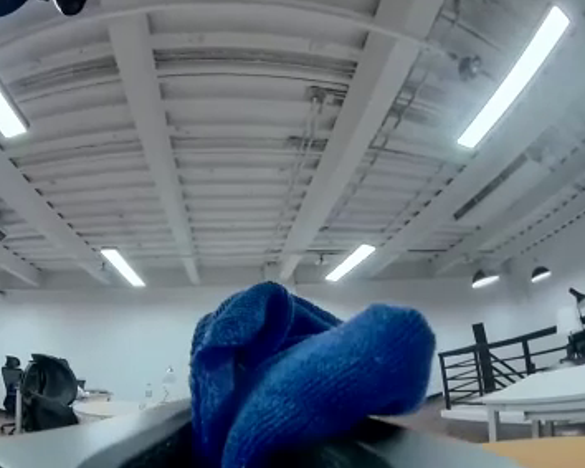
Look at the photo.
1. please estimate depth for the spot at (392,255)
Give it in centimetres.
399.7
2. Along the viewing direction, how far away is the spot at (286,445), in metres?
0.060
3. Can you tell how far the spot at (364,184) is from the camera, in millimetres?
2868
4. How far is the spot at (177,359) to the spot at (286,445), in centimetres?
388.0
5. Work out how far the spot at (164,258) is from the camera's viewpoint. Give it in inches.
141.3
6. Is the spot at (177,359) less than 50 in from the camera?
no
